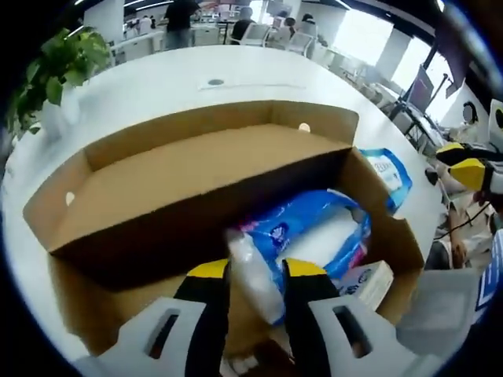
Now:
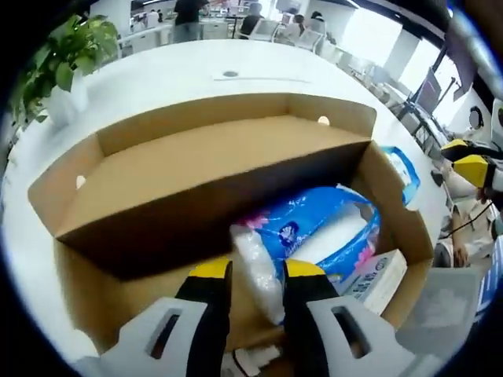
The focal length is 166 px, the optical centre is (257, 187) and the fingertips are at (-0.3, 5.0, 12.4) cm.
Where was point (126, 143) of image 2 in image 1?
[114, 157]
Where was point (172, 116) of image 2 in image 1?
[157, 129]
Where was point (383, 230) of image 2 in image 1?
[373, 234]
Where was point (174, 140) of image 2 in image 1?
[160, 153]
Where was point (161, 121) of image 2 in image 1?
[147, 134]
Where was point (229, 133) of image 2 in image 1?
[212, 144]
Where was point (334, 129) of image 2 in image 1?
[315, 137]
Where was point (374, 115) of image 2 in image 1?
[356, 120]
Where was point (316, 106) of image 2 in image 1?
[298, 113]
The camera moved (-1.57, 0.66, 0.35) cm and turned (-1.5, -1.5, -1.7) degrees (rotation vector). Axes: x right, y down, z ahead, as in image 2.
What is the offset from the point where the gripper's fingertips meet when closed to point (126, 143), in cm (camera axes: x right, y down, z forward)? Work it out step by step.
In image 1: (114, 157)
Lens distortion: too large to triangulate
Depth ≈ 15.9 cm
Right of the camera ≈ -16.8 cm
Down from the camera ≈ -5.6 cm
Offset = (right, down, depth) - fingertips = (-16.8, -5.6, 15.9) - (-0.3, 5.0, 12.4) = (-16.5, -10.6, 3.5) cm
Would the fingertips close on that exact spot? no
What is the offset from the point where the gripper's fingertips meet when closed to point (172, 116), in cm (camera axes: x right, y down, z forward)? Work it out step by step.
In image 1: (157, 129)
Lens distortion: too large to triangulate
Depth ≈ 17.7 cm
Right of the camera ≈ -10.8 cm
Down from the camera ≈ -8.9 cm
Offset = (right, down, depth) - fingertips = (-10.8, -8.9, 17.7) - (-0.3, 5.0, 12.4) = (-10.5, -13.9, 5.3) cm
Would the fingertips close on that exact spot? no
